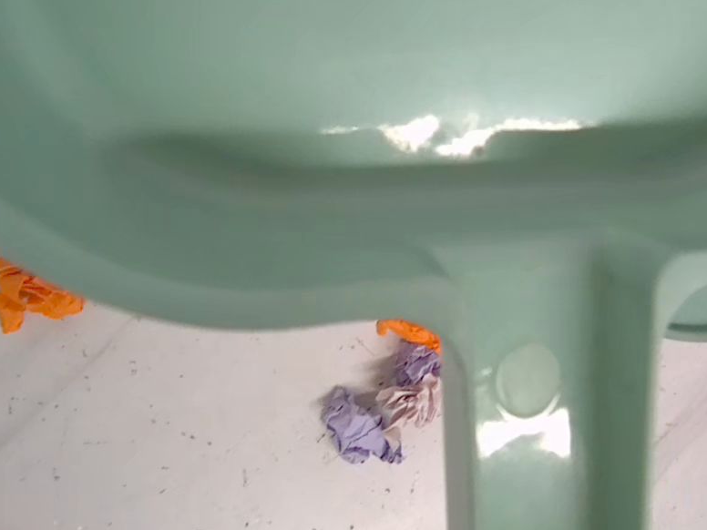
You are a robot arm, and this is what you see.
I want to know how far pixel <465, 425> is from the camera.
8 cm
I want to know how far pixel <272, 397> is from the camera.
31 cm
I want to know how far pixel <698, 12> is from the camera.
9 cm
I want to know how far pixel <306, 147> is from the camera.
9 cm
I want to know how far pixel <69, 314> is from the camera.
29 cm
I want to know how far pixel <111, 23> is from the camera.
9 cm
